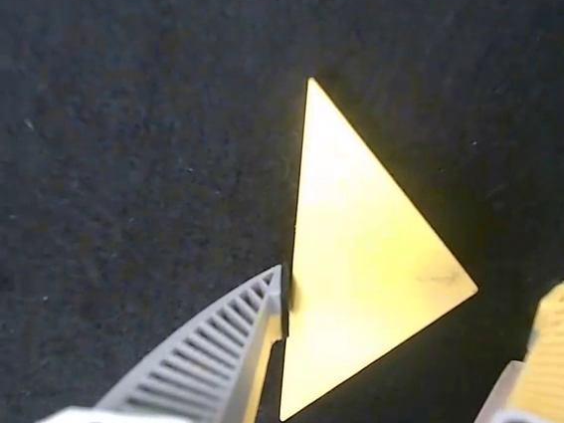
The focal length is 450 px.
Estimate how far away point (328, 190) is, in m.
0.11
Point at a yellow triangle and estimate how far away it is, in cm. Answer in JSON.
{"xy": [376, 276], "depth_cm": 11.4}
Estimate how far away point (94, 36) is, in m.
0.10
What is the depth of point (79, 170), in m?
0.11
